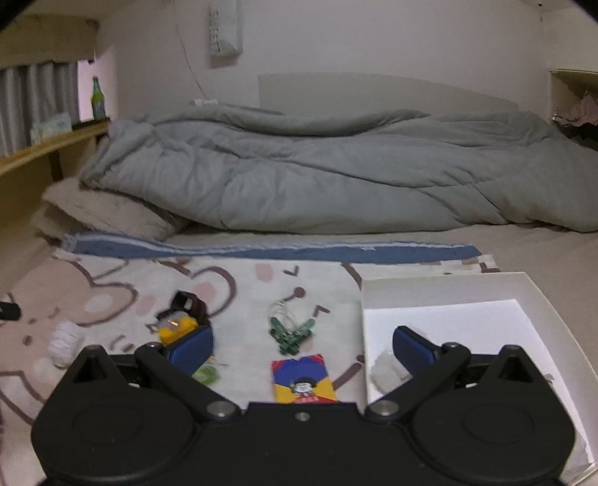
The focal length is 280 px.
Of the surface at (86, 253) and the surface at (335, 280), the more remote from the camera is the surface at (86, 253).
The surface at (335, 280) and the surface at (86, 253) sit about 0.550 metres from each other.
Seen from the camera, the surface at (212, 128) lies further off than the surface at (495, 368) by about 0.644 metres.
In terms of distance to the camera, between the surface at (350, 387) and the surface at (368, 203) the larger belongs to the surface at (368, 203).
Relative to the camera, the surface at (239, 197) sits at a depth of 0.597 metres.
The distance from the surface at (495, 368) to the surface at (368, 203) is 0.547 metres.
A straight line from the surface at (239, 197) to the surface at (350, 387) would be 0.467 metres long.
